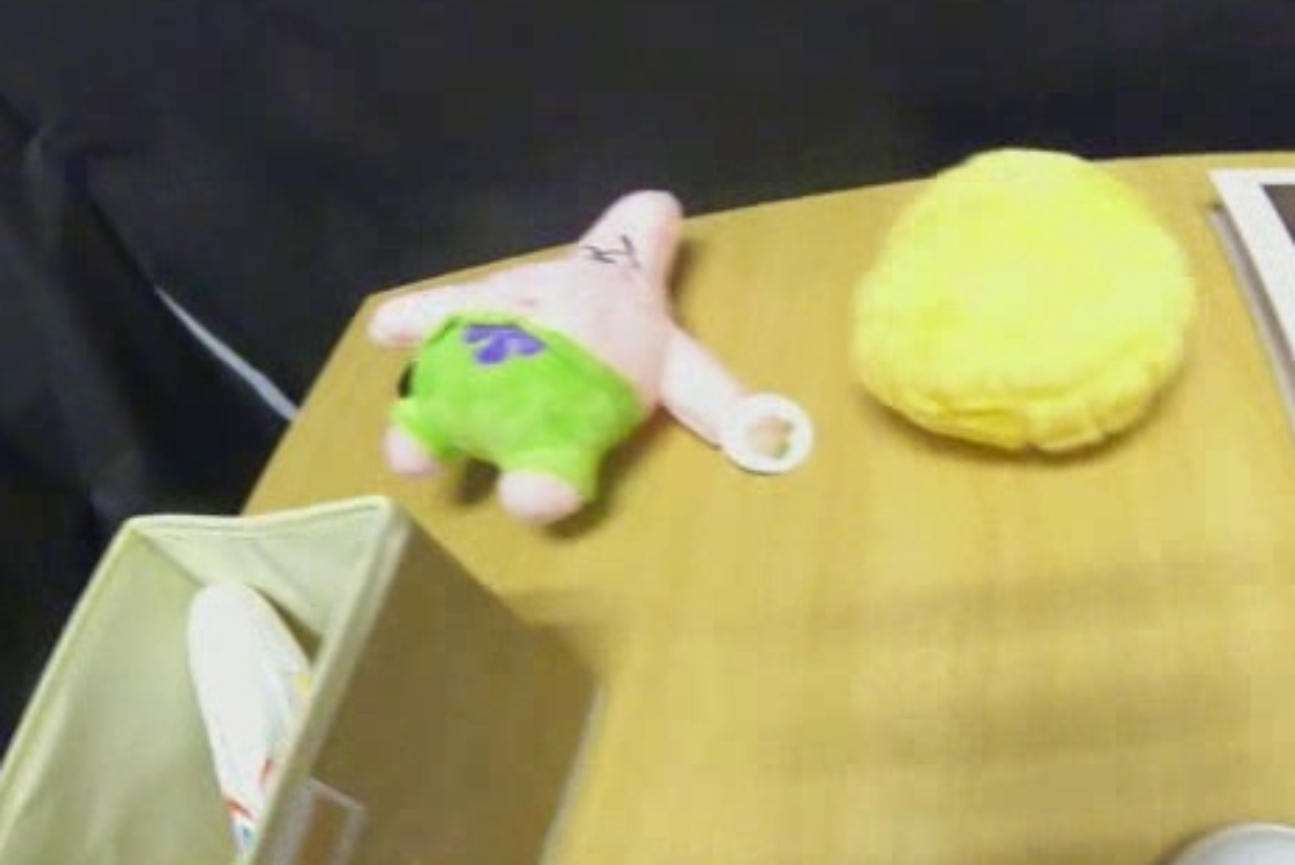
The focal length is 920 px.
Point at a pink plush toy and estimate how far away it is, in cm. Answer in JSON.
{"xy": [555, 354], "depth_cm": 48.6}
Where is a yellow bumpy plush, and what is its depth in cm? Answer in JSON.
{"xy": [1027, 289], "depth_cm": 37.2}
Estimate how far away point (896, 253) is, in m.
0.433
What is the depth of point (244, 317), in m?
1.007
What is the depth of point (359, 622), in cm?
31.6
